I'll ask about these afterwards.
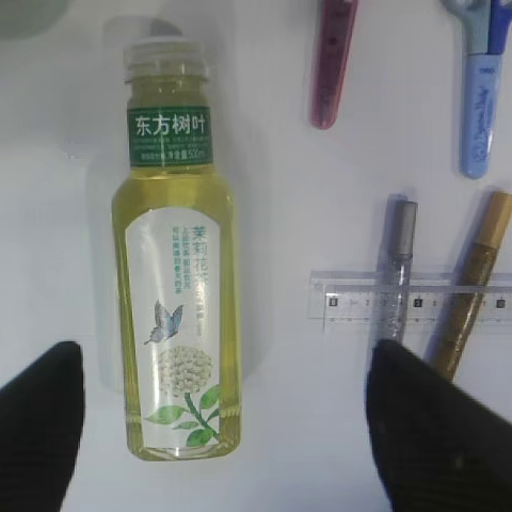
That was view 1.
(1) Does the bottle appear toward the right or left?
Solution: left
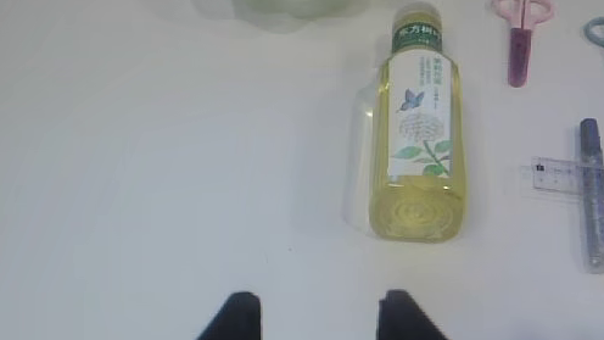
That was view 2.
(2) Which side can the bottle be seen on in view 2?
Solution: right
